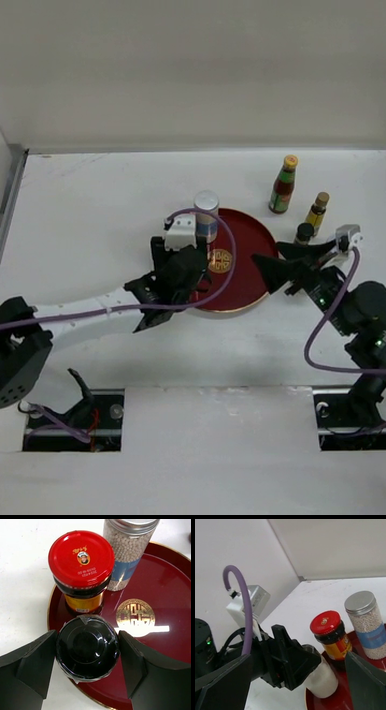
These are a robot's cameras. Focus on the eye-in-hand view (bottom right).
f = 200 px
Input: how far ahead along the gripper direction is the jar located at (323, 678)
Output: Approx. 3.9 inches.
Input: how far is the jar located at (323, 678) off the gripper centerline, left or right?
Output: Roughly 1.7 inches right.
